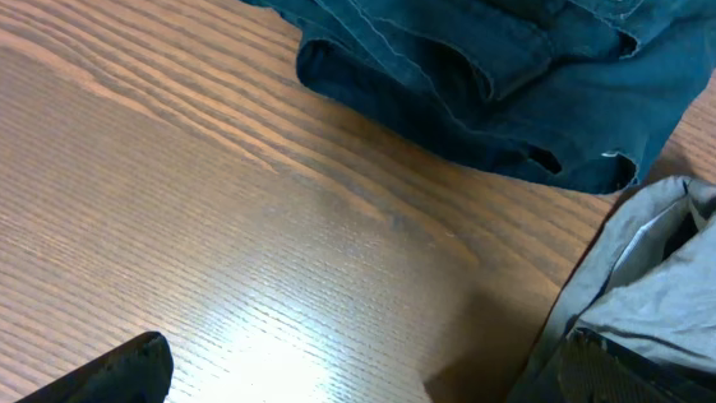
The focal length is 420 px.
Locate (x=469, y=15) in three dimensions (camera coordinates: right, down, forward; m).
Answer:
(0.051, -0.085, 0.189)

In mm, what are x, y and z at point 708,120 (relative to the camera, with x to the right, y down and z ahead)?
(228, -53, 262)

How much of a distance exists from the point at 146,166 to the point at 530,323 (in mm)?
254

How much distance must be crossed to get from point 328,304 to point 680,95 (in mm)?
214

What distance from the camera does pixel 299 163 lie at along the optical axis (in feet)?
0.838

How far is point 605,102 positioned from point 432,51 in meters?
0.082

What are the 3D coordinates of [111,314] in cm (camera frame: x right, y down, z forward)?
(-14.6, 6.7, 24.7)

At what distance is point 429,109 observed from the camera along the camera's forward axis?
22.5 centimetres

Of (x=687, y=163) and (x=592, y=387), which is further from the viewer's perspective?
(x=687, y=163)

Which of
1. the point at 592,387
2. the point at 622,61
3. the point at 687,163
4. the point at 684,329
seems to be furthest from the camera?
the point at 687,163

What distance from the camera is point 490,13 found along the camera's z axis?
0.625 feet

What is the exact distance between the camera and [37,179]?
9.90 inches

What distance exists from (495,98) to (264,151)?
13.7 centimetres

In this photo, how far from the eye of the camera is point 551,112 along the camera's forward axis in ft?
0.594

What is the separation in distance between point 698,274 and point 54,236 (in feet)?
1.203

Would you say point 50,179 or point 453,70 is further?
point 50,179

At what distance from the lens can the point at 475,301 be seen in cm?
25.1

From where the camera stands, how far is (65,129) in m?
0.254

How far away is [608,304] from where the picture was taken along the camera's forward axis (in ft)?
0.804

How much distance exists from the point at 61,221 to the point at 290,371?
0.164 m

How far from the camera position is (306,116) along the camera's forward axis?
0.258m

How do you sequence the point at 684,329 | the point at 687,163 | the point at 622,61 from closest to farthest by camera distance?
the point at 622,61 → the point at 684,329 → the point at 687,163

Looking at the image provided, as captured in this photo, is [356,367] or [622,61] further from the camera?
[356,367]
